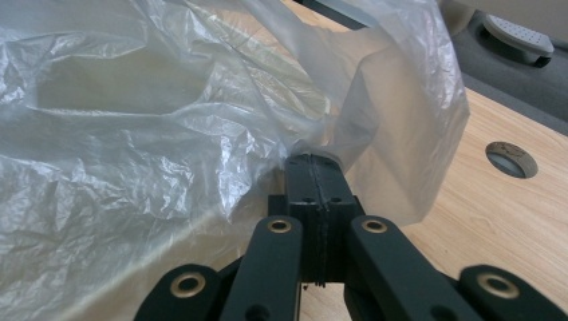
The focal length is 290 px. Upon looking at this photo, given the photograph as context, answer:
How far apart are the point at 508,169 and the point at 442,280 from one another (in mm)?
312

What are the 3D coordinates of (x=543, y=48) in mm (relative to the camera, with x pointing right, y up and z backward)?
(1284, 551, -1430)

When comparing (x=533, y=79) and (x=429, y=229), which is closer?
(x=429, y=229)

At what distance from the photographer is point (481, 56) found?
1.51 meters

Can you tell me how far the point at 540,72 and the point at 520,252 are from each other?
1696 mm

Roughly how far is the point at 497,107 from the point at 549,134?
5.9cm

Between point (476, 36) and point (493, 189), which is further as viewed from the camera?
point (476, 36)

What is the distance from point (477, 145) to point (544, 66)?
5.528ft

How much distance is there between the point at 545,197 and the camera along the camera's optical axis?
10.70 inches

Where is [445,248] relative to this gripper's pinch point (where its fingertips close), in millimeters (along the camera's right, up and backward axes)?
(123, -65, -124)

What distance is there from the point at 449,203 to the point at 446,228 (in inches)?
1.04

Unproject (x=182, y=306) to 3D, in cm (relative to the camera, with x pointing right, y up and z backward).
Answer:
(-1.8, -2.6, -5.1)

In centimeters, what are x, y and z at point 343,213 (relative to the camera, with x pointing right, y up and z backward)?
(1.7, -1.5, -8.1)

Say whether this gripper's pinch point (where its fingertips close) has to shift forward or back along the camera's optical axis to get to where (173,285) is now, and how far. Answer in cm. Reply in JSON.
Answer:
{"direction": "back", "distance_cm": 5.7}

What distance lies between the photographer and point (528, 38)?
4.825 ft

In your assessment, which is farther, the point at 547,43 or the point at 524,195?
the point at 547,43

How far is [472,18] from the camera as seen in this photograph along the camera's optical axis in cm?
174.5

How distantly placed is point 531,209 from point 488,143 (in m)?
0.08

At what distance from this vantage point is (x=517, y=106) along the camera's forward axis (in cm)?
126.7

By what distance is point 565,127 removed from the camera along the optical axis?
1.19 m

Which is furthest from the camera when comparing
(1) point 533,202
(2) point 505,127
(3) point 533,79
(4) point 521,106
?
(3) point 533,79

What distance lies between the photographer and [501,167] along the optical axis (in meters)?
0.29

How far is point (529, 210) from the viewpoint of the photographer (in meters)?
0.26

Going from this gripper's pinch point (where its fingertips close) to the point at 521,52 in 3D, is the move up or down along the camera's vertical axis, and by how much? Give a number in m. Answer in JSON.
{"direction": "up", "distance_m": 0.582}

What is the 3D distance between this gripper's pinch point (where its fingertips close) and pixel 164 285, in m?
0.07

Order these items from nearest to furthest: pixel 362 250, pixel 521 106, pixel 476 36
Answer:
pixel 362 250, pixel 521 106, pixel 476 36

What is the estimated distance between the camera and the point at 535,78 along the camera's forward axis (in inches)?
55.46
